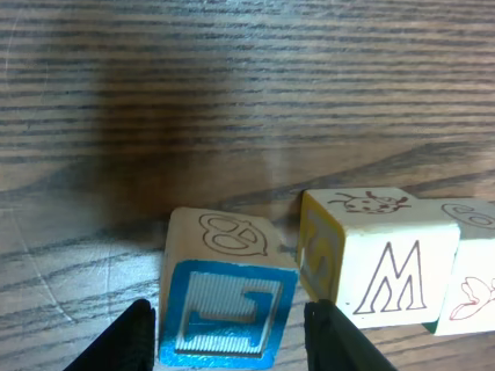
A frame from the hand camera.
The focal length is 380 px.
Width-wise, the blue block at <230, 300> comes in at 2.8 cm.
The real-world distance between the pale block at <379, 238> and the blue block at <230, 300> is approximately 3.8 cm.
